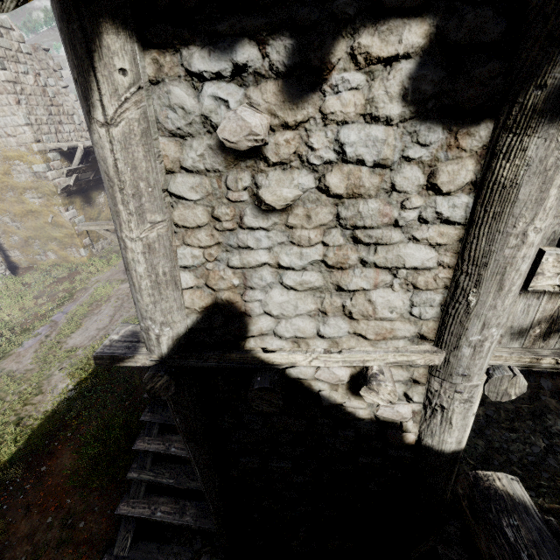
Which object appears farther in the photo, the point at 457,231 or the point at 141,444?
the point at 141,444

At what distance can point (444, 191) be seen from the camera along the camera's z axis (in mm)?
1823

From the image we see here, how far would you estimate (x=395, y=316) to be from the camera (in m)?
2.28

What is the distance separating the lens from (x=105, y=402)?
8602 mm

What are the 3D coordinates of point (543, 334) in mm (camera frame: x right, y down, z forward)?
(2199, 456, 2334)

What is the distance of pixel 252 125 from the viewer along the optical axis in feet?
5.58

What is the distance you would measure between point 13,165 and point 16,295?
6.64m

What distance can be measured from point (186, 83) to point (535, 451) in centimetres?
782

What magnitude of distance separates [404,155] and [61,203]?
60.7 ft

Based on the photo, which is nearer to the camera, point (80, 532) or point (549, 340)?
point (549, 340)

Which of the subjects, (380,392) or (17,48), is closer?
(380,392)

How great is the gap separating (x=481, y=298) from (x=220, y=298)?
1.99 meters

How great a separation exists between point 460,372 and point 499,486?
78 cm

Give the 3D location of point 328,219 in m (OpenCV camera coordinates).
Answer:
(0.35, -0.44, 2.02)

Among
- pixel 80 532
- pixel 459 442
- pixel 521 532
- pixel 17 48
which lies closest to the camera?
pixel 521 532

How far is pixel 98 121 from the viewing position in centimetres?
175

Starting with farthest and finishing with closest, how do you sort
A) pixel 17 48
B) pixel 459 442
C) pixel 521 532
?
pixel 17 48, pixel 459 442, pixel 521 532

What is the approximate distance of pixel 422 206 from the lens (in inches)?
74.2

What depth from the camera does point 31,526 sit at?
239 inches

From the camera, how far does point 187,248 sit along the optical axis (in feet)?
7.34

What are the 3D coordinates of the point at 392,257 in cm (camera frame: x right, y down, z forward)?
(83, -17, 207)

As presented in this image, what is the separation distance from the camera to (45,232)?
15.9 metres

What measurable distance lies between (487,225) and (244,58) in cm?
182
